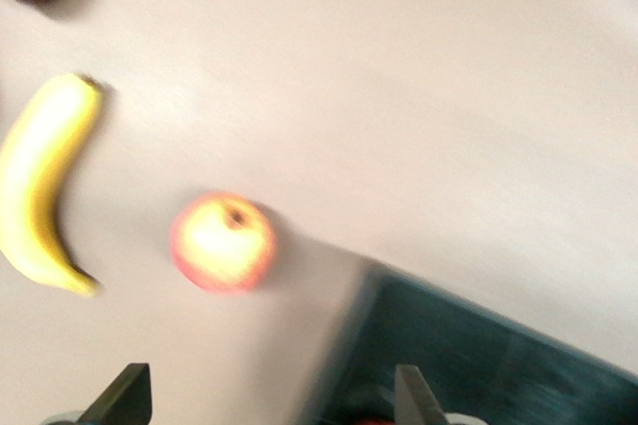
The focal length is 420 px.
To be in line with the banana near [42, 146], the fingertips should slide 204 millimetres left.
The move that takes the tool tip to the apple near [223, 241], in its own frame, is 45 millimetres left, 42 millimetres up and 142 millimetres forward.
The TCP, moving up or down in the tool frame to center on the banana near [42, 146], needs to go 117 millimetres up.
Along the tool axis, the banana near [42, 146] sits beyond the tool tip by 190 millimetres.
